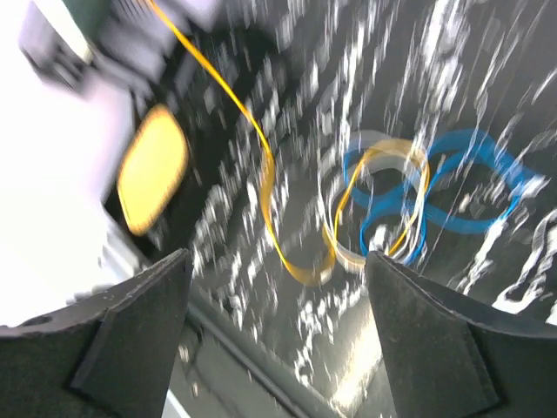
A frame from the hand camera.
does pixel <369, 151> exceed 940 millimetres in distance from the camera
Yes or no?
No
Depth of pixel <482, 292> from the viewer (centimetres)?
That's 30.5 centimetres.
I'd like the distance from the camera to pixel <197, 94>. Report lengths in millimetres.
660 millimetres.
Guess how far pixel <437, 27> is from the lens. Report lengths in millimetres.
Estimated at 382 millimetres.
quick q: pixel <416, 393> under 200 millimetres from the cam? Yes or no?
Yes
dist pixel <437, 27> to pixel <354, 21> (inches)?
Close to 4.7 inches.
